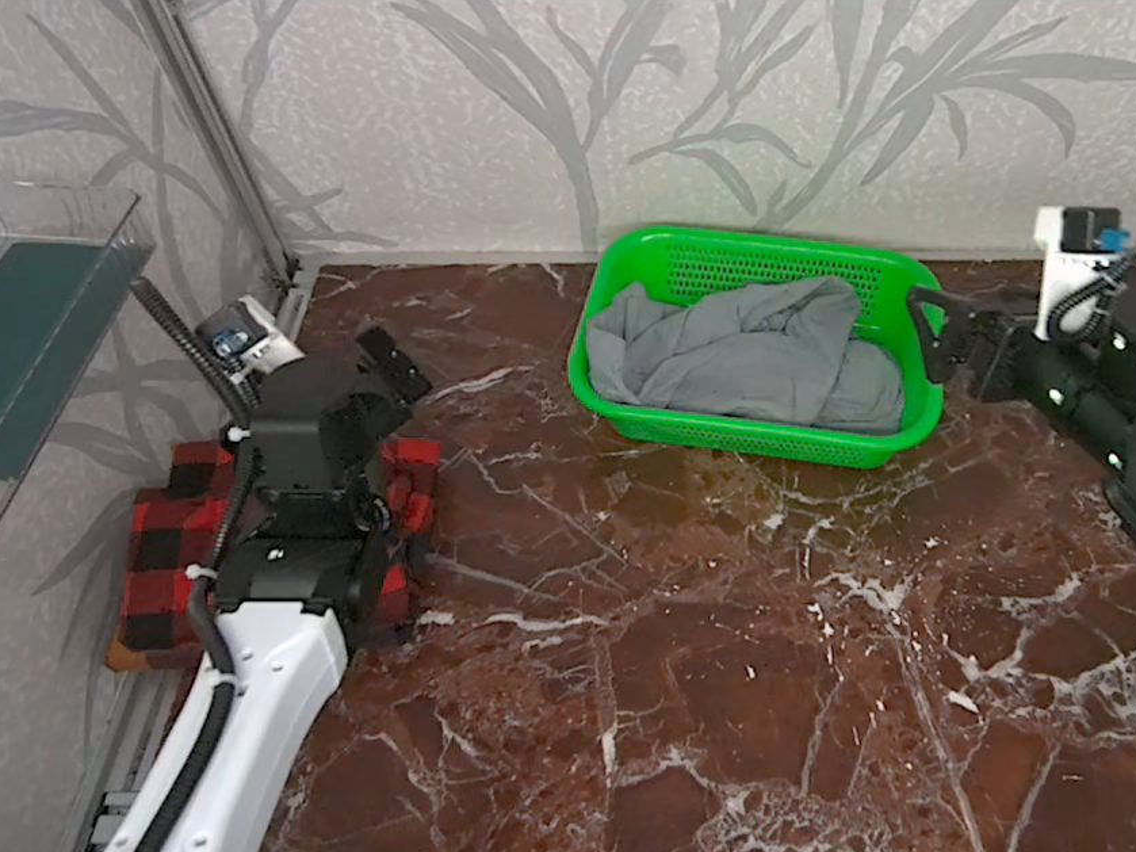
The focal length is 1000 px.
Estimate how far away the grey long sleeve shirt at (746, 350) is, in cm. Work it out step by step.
Actual span ~ 15.3 cm
Opposite edges: (746, 281), (746, 419)
Span in the image = 419 - 281 = 138 px
Depth = focal length * actual span / span in the image = 1000 * 15.3 / 138 = 110.9 cm
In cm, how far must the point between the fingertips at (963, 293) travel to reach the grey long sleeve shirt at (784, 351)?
33.7
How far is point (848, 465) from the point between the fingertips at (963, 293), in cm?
31.1
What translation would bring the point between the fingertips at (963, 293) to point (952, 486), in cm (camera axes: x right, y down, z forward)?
5.5, 18.9, 26.7
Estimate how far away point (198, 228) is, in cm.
111.6
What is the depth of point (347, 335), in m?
1.18
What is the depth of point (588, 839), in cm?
82.3
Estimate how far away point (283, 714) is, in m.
0.51
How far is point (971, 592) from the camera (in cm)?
96.4
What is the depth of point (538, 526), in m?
1.02
